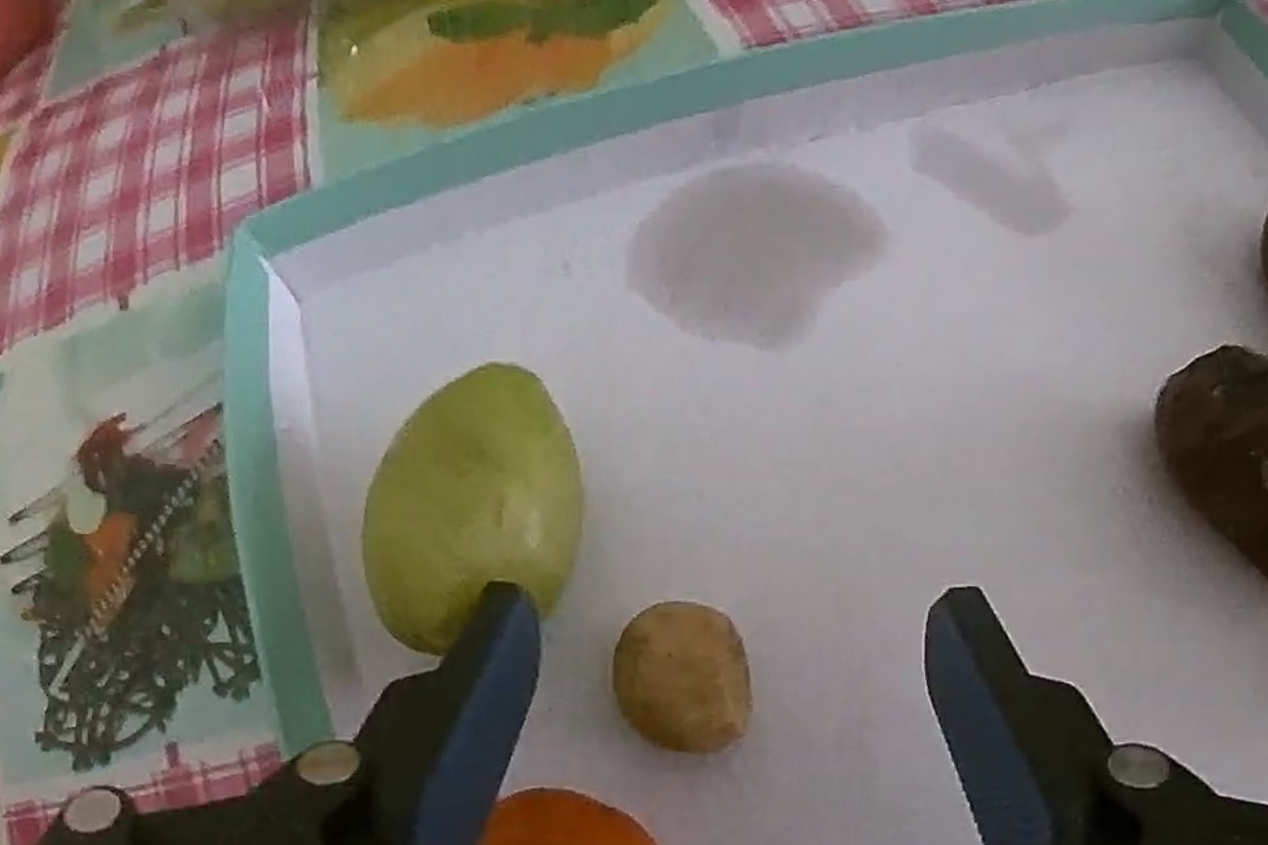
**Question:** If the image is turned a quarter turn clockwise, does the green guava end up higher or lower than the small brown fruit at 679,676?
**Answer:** higher

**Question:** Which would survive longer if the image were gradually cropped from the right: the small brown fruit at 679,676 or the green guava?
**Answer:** the green guava

